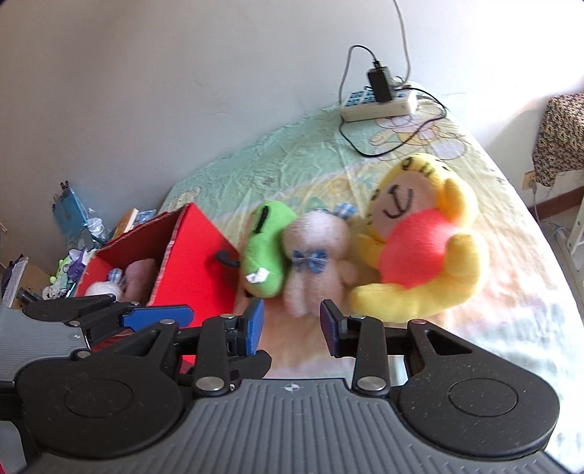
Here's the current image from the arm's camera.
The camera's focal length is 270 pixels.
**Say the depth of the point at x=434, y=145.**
37.8 cm

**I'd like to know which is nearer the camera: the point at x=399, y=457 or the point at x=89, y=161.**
the point at x=399, y=457

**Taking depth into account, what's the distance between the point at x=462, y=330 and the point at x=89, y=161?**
107.7 cm

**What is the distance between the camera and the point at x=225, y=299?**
35.4 cm

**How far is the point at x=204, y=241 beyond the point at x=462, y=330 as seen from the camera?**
13.6 cm

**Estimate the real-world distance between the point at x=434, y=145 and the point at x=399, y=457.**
44.3 cm

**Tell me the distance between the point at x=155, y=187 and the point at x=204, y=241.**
62.5 cm

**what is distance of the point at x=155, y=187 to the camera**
83.4 cm

